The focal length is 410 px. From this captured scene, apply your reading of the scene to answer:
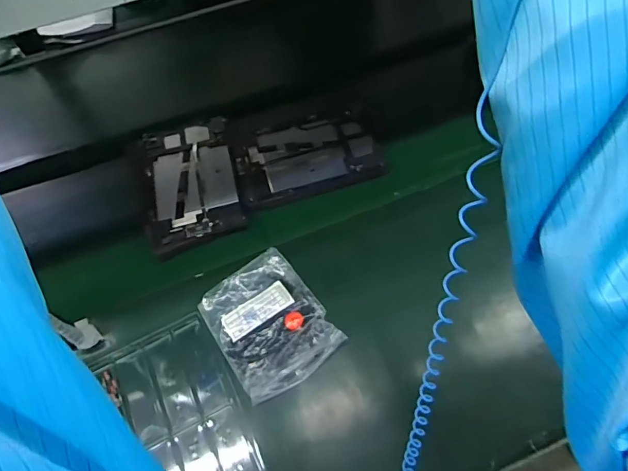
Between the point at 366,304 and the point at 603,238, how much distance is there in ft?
1.335

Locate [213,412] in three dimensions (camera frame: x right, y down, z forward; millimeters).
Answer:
(-128, 226, 519)

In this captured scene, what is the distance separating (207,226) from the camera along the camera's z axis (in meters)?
0.642

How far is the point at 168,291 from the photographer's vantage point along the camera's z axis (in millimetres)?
620

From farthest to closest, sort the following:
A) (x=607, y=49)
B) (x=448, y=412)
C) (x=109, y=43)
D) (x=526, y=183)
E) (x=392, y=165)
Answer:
1. (x=109, y=43)
2. (x=392, y=165)
3. (x=448, y=412)
4. (x=526, y=183)
5. (x=607, y=49)

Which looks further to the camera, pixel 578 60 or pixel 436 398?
pixel 436 398

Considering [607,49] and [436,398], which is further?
[436,398]

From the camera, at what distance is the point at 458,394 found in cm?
49.7

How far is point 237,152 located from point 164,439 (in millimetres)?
447

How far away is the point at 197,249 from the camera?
631 millimetres

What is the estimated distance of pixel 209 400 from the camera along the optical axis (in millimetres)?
527

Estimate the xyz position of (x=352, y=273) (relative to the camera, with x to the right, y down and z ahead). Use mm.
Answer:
(54, 54, 578)

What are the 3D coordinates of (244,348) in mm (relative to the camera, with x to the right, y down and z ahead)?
(-94, 153, 551)

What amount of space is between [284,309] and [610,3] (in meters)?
0.484

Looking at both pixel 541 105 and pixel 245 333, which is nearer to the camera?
pixel 541 105

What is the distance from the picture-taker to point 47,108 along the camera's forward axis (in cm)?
96.5

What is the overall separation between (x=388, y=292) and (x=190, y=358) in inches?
11.23

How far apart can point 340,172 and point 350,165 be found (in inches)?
0.81

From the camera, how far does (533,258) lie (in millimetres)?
202

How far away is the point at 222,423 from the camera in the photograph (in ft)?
1.684

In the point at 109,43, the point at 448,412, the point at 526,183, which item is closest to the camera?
the point at 526,183

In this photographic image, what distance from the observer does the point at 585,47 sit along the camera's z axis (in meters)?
0.152

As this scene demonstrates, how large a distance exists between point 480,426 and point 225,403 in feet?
1.034
